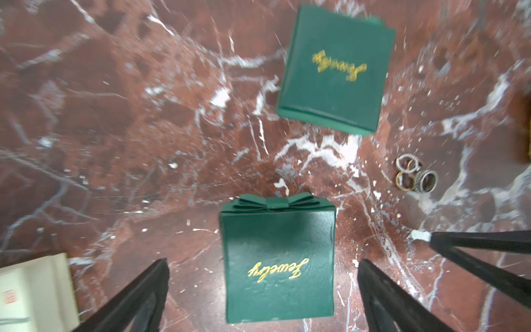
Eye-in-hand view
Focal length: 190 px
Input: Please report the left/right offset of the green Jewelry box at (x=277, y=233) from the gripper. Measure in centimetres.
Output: right by 1.0
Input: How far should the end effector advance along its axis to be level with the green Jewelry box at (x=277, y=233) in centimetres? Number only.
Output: 3.6
